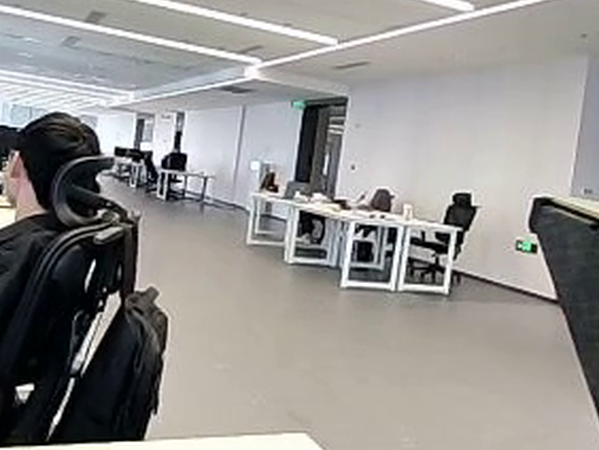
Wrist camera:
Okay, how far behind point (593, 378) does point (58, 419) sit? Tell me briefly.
Close to 0.865 m.
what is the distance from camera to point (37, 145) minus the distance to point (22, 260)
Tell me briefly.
My estimate is 0.173 m.
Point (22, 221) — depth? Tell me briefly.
1.050 m.
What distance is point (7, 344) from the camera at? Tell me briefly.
Approximately 0.924 m.
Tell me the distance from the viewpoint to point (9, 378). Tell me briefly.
The depth is 0.923 m.
